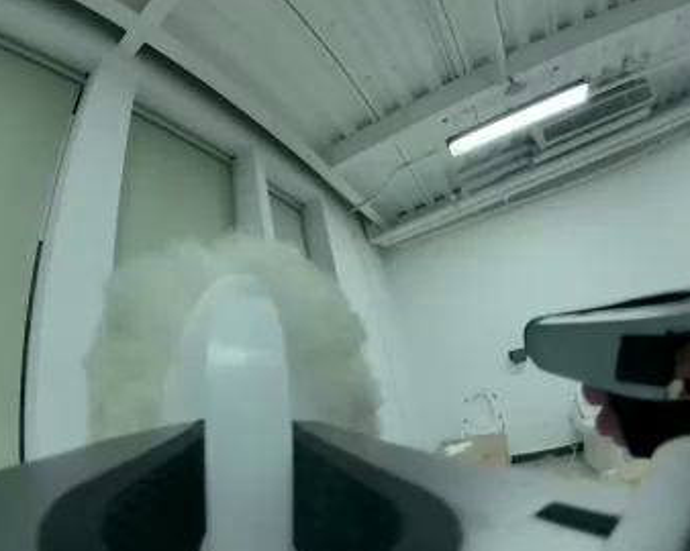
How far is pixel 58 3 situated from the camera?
687mm

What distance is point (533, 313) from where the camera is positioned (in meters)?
3.008

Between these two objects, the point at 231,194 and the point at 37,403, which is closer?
the point at 37,403

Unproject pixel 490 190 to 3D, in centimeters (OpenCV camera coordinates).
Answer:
(145.1, -80.2, 302.0)

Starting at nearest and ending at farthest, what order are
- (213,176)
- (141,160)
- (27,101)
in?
(27,101) < (141,160) < (213,176)

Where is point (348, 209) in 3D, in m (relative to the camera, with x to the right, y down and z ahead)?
(0.044, -0.671, 3.155)

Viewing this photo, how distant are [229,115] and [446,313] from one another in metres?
2.742

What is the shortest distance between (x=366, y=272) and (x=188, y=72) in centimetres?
217.4

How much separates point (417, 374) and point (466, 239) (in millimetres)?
1502

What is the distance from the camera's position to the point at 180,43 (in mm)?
1137

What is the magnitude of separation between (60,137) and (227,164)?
107.1 centimetres

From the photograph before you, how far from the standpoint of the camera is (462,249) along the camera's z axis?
11.191 feet

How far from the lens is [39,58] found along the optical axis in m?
0.730

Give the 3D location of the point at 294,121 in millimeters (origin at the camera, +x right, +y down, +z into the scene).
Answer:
(-318, -1125, 2097)

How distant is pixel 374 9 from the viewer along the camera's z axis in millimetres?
1479

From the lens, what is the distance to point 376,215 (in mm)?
3322

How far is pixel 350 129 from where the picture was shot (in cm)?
235.8

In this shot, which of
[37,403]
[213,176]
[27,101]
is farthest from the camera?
[213,176]

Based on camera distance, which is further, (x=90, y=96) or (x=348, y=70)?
(x=348, y=70)

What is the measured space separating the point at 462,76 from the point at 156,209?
7.418ft

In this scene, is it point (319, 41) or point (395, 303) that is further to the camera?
point (395, 303)

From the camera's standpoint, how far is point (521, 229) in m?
3.233

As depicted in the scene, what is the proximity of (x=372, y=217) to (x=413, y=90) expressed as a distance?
1403 mm
